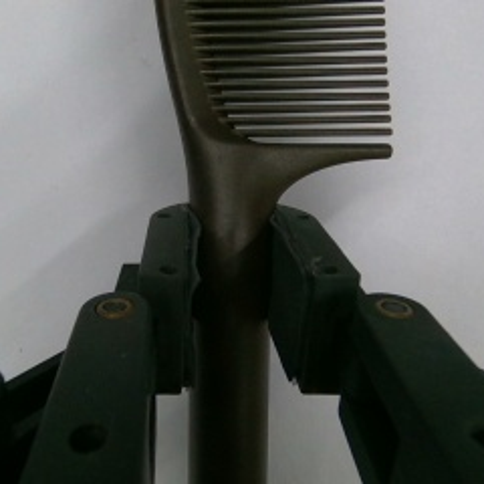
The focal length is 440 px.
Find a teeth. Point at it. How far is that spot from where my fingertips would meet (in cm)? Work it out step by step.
Where the fingertips would meet: pixel (239, 267), depth ≈ 11.2 cm
Teeth: pixel (293, 59), depth ≈ 9.3 cm
Ahead = object depth - fingertip depth = 9.3 - 11.2 = -1.9 cm
Right of the fingertips ≈ 1.0 cm
Down from the fingertips ≈ -4.5 cm
Total distance = √(ahead² + right² + down²) = √((-1.9)² + 1.0² + (-4.5)²) = 5.0 cm
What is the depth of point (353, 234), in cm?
12.7
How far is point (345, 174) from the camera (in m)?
0.128
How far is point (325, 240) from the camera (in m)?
0.089
